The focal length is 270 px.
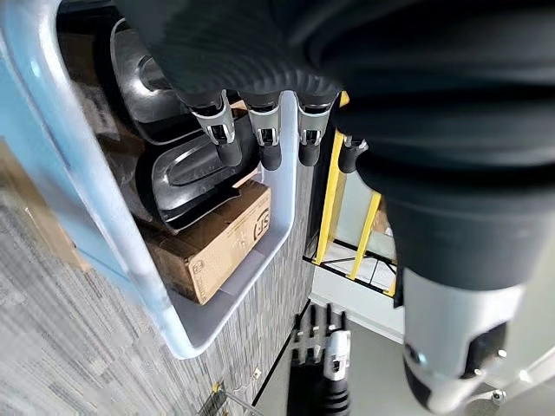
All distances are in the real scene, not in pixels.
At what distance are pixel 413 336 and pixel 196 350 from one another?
457mm

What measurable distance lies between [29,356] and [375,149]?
98.9cm

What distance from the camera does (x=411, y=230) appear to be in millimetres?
64

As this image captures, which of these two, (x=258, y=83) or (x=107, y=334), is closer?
(x=258, y=83)

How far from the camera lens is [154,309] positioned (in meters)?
0.362

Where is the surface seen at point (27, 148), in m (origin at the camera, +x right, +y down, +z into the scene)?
(-0.342, -0.100, 0.360)

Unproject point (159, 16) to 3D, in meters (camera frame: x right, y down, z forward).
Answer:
(-0.030, -0.051, 0.066)

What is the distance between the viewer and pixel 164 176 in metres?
0.381

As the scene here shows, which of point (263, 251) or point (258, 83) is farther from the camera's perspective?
point (263, 251)

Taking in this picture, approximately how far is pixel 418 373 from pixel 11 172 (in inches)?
26.13

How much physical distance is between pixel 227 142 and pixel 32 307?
0.818m

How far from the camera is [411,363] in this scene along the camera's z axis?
0.286 feet

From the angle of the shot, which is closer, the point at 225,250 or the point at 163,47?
the point at 163,47

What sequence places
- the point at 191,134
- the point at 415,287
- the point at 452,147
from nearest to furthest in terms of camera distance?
the point at 452,147
the point at 415,287
the point at 191,134

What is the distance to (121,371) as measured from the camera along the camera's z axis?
3.238ft

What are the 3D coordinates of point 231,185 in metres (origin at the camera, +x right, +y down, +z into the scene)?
(-0.098, -0.073, 0.510)

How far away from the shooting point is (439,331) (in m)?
0.072

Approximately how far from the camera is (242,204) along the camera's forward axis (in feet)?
1.804

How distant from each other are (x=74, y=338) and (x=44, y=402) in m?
0.190

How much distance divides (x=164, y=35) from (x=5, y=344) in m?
0.908

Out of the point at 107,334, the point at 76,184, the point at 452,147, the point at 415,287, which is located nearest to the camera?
the point at 452,147

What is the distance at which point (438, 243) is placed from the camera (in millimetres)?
60

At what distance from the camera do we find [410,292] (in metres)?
0.075
